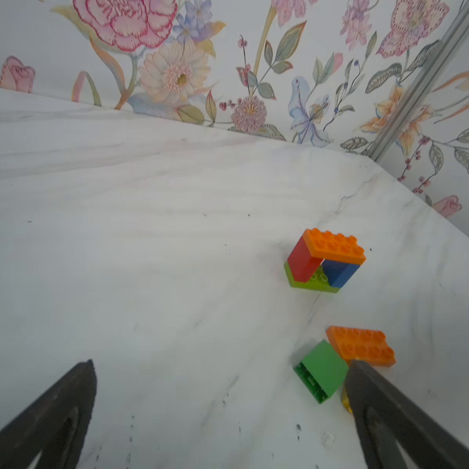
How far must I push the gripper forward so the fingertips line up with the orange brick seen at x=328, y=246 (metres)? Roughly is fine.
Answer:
0.17
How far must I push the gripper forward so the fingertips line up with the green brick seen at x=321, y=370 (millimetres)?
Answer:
82
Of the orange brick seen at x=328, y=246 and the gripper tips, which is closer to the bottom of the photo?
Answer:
the gripper tips
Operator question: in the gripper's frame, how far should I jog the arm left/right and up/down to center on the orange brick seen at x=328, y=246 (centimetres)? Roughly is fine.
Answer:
11 to the right, 5 down
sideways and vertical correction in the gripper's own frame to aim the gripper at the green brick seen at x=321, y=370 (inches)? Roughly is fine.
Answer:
3 to the right, 4 down
